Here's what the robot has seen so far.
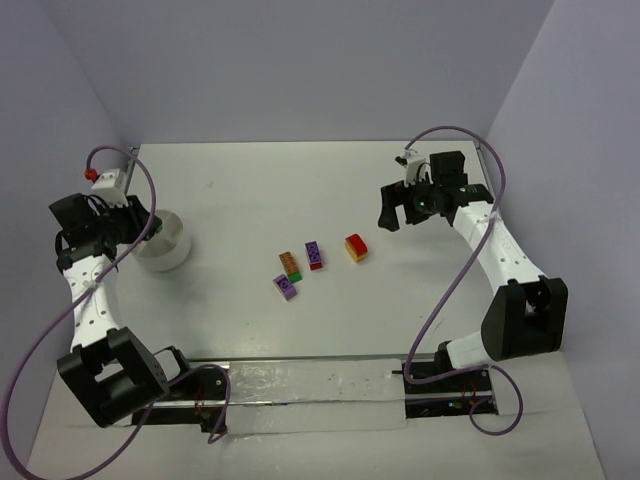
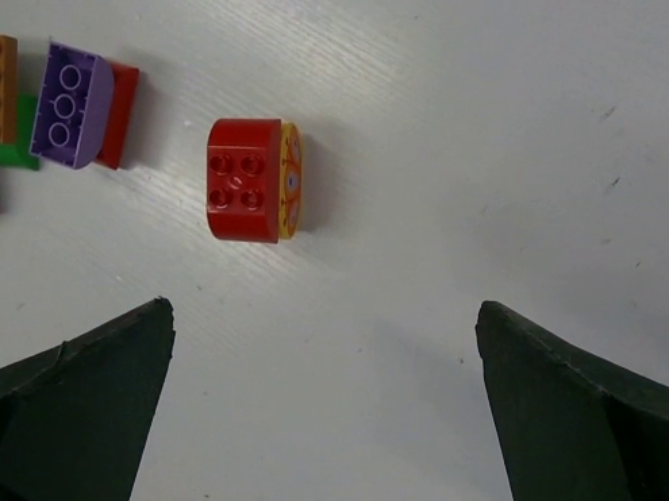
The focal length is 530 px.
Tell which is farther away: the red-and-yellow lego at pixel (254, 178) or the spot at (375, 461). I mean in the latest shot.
the spot at (375, 461)
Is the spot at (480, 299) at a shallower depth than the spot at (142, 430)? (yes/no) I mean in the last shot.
no
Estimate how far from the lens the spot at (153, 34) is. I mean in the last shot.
31.4 cm
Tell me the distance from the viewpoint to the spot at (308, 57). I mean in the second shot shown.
29.4 cm
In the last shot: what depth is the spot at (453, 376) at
29.9 cm
